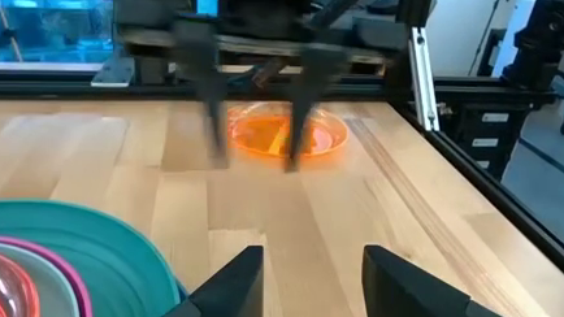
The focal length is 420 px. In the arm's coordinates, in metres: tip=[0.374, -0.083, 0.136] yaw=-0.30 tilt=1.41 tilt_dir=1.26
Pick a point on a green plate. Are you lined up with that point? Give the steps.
Green plate: at (120, 264)
Spot straight below the gripper: below the image
Gap right in the image: about -0.102 m
Gap up in the image: about 0.130 m
Image right, in the arm's axes = (cos(yaw), sin(yaw)) = (cos(-0.30), sin(-0.30)) = (0.955, -0.296)
Image up, in the arm's axes = (-sin(yaw), cos(yaw)) = (0.296, 0.955)
Move = gap right * image right + gap up * image up = -0.102 * (0.955, -0.296) + 0.130 * (0.296, 0.955) = (-0.059, 0.154) m
New position = tip + move = (0.374, -0.083) + (-0.059, 0.154) = (0.315, 0.071) m
Distance to move = sqrt((-0.059)^2 + 0.154^2) = 0.165 m
Lined up (within 0.02 m)? 0.165 >= 0.02, so no
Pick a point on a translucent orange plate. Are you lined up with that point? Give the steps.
Translucent orange plate: at (259, 124)
Spot straight below the gripper: below the image
Gap right in the image: about -0.019 m
Gap up in the image: about 0.428 m
Image right, in the arm's axes = (cos(yaw), sin(yaw)) = (cos(-0.30), sin(-0.30)) = (0.955, -0.296)
Image up, in the arm's axes = (-sin(yaw), cos(yaw)) = (0.296, 0.955)
Move = gap right * image right + gap up * image up = -0.019 * (0.955, -0.296) + 0.428 * (0.296, 0.955) = (0.109, 0.414) m
New position = tip + move = (0.374, -0.083) + (0.109, 0.414) = (0.483, 0.331) m
Distance to move = sqrt(0.109^2 + 0.414^2) = 0.428 m
Lined up (within 0.02 m)? 0.428 >= 0.02, so no
